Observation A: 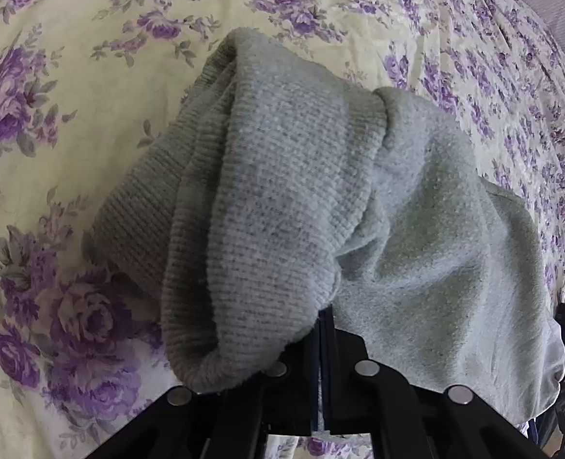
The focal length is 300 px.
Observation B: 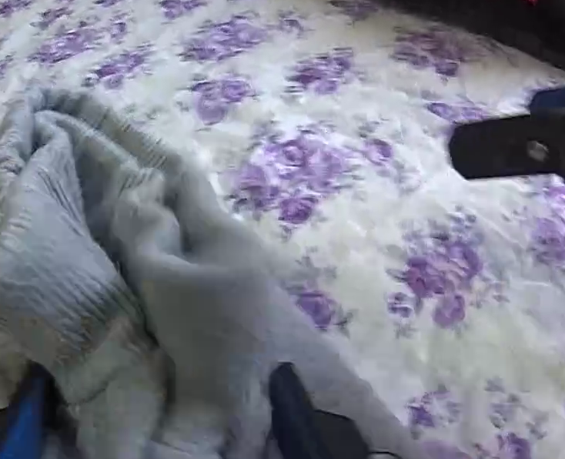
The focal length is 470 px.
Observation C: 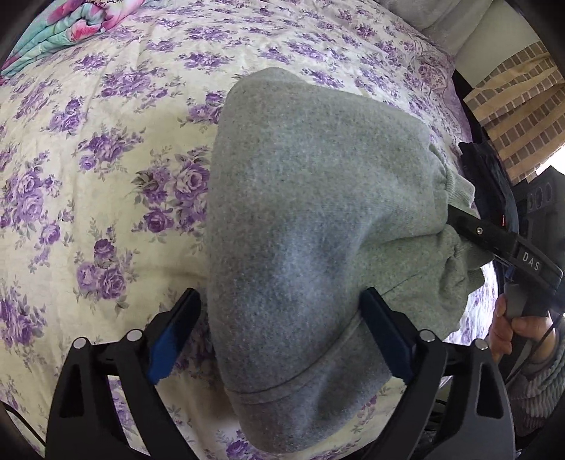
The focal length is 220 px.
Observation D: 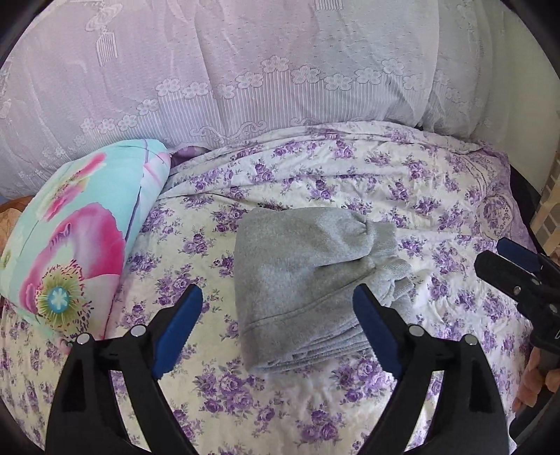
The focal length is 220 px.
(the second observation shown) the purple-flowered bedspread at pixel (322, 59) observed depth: 32.5 cm
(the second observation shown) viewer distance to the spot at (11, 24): 45.2 cm
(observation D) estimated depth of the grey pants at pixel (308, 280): 24.5 cm
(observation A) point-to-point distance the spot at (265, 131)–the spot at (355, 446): 17.9 cm
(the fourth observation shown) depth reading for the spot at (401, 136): 37.9 cm
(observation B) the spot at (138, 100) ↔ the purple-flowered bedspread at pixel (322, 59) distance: 13.6 cm
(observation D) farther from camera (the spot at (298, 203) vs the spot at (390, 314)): the spot at (298, 203)
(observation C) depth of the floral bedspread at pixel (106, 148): 12.4 cm
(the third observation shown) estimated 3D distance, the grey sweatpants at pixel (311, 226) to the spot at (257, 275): 2.8 cm
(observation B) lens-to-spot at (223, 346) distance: 11.5 cm
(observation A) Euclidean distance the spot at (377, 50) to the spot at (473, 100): 19.0 cm
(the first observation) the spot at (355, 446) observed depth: 14.3 cm
